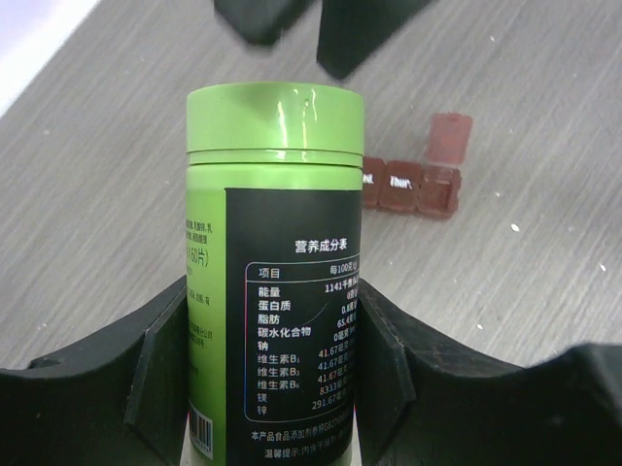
Prompt: How far off is the spot at pixel (332, 318) from whoever took this picture? Roughly is fine. Reply in plain English.
Response: Looking through the camera, the spot at pixel (332, 318) is about 10 centimeters away.

Prompt: How far back from the lens is the spot at pixel (559, 137)? Roughly is fine. Reply in plain English.
Response: In camera coordinates, the spot at pixel (559, 137) has a depth of 34 centimeters.

Prompt: As seen in the photo, which lies farther from the camera: the spot at pixel (504, 266) or the spot at pixel (472, 23)? Reply in plain English.
Response: Between the spot at pixel (504, 266) and the spot at pixel (472, 23), the more distant from the lens is the spot at pixel (472, 23).

Prompt: Let me know the depth of the spot at pixel (330, 381). Roughly is fine. Reply in plain English.
Response: By my estimate, the spot at pixel (330, 381) is 11 centimeters from the camera.

Prompt: Guess how far the spot at pixel (223, 152) is from the lens. Roughly is fine. Reply in plain English.
Response: The estimated depth of the spot at pixel (223, 152) from the camera is 10 centimeters.

Prompt: If I'm looking through this camera, how far away is the spot at pixel (543, 212)? Roughly is fine. Reply in plain English.
Response: Relative to the camera, the spot at pixel (543, 212) sits at a depth of 33 centimeters.

Prompt: Quick check: how far is the spot at pixel (223, 152) from the spot at pixel (332, 318)? Roughly is fine. Reply in plain English.
Response: Measured point to point, the spot at pixel (223, 152) and the spot at pixel (332, 318) are 5 centimeters apart.

